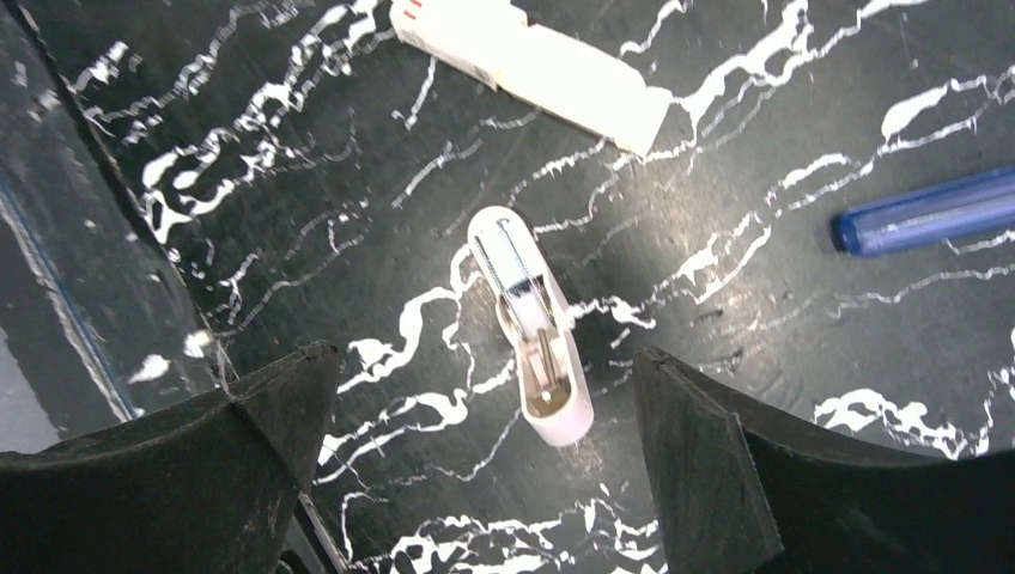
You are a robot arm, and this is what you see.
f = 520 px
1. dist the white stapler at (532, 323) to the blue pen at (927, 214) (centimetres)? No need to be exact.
Around 16 cm
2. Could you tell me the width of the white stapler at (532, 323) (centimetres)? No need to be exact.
Around 3 cm
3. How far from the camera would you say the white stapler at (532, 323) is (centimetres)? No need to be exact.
Around 23 cm
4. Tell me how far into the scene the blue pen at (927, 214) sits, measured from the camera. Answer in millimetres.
Around 196 mm
